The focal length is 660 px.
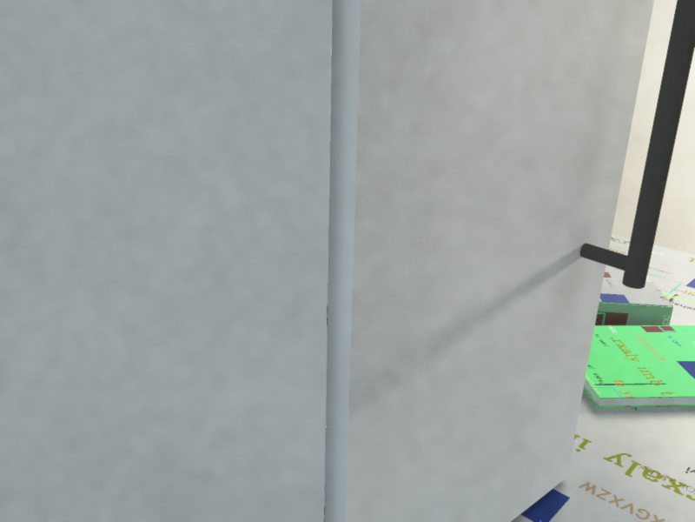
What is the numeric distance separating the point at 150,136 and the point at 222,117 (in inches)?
0.96

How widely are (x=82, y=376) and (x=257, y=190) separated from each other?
0.094 metres

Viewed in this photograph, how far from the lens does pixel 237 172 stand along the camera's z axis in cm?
22.7

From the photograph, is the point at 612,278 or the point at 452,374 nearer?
the point at 452,374

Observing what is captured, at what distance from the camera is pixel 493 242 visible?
29.8cm

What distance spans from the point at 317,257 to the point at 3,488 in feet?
0.490

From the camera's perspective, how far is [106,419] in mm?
251

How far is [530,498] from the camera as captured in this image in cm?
41.0

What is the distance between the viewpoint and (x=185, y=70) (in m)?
0.211

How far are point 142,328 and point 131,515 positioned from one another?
0.085 meters

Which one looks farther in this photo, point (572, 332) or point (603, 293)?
point (603, 293)

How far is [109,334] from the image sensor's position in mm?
239

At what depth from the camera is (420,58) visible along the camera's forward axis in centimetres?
23.3

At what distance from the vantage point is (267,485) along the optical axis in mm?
279

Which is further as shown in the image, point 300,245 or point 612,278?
point 612,278

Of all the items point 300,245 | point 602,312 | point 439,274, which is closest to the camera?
point 300,245

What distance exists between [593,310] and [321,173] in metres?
0.228

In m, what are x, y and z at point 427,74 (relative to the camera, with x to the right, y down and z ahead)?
(0.029, -0.067, 0.238)

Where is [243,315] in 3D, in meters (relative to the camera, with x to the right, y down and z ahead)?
(-0.039, 0.020, 0.247)

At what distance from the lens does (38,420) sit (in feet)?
0.805

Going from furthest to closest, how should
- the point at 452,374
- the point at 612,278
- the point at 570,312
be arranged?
the point at 612,278
the point at 570,312
the point at 452,374

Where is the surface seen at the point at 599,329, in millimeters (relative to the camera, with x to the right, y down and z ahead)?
(238, 65, 625)

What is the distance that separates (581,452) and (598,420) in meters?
0.047
